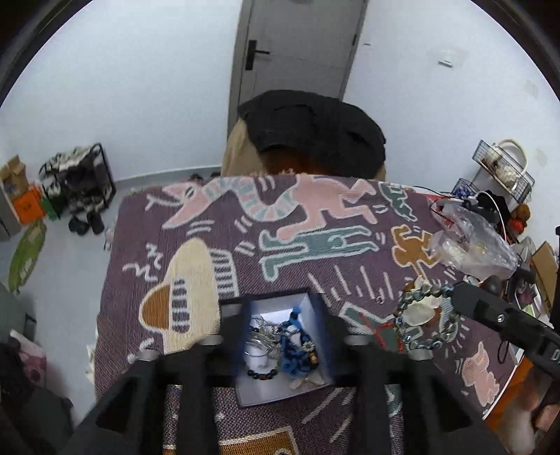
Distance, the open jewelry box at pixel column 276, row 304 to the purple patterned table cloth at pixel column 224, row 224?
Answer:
Just about 18 cm.
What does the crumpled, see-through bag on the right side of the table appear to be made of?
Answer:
It appears to be made of clear plastic.
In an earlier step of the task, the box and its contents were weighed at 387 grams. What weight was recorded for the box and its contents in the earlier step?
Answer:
387 grams.
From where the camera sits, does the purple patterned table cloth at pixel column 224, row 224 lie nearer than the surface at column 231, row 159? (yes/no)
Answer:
Yes.
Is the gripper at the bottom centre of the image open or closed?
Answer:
It is open.
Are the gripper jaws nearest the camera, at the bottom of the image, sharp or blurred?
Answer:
They are blurred.
